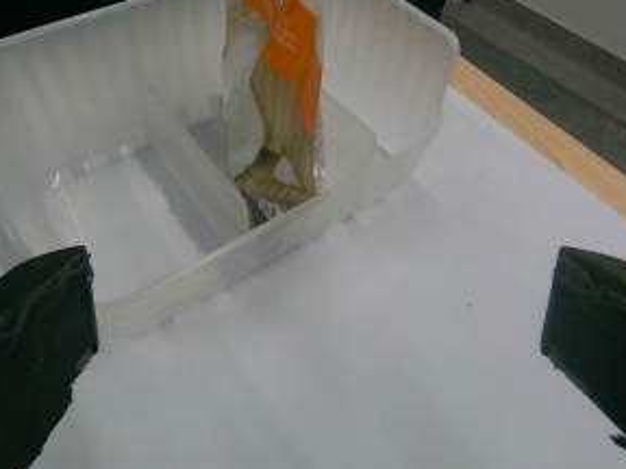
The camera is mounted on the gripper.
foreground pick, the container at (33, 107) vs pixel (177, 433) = pixel (177, 433)
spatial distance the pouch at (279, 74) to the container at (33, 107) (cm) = 14.9
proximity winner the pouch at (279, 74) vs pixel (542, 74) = pouch at (279, 74)
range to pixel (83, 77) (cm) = 26.0
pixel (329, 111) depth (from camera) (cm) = 26.8
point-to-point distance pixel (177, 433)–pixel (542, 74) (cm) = 158.2
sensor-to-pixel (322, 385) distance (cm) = 23.3
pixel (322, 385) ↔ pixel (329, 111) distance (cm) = 14.8
